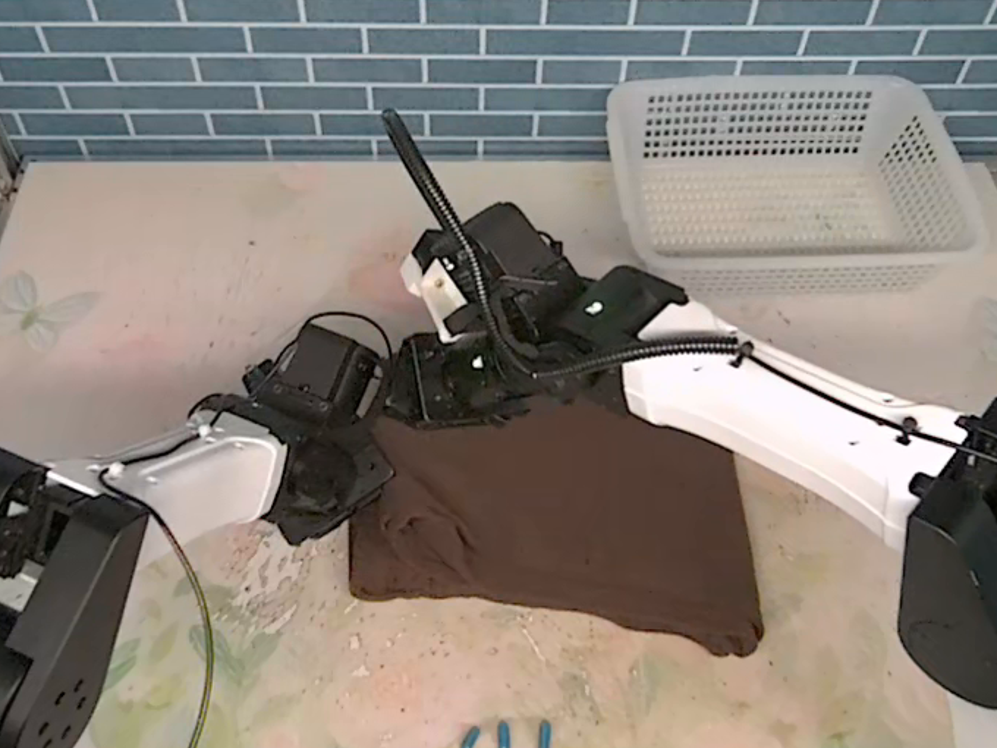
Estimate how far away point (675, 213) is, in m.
1.190
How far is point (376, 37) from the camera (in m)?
1.140
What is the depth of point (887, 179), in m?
1.191
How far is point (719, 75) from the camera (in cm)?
118.5
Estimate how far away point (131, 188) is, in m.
1.224
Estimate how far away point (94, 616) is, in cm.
48.4
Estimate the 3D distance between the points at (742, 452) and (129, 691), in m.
0.557
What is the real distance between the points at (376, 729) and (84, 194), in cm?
68.8
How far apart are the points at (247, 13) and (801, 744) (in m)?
0.844
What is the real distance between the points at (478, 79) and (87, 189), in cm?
46.3
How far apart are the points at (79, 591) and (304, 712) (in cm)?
43.4
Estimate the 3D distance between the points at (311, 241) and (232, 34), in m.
0.233
